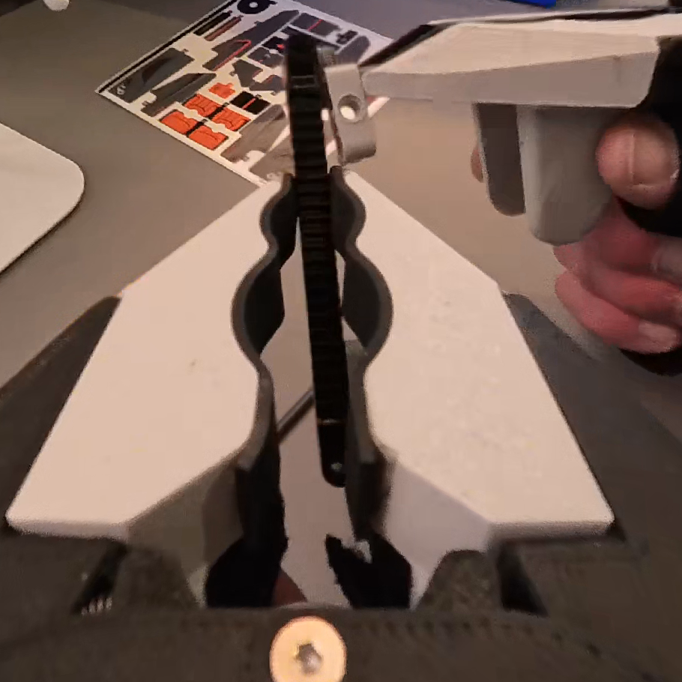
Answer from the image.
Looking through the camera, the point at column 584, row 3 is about 381 millimeters away.
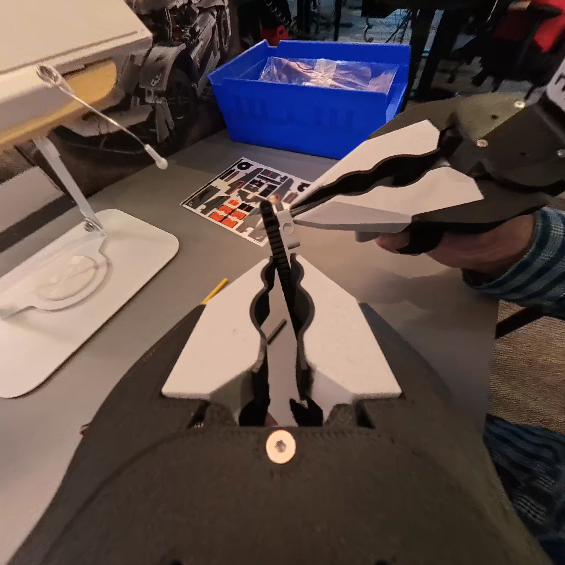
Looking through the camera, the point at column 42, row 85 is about 168 millimeters away.
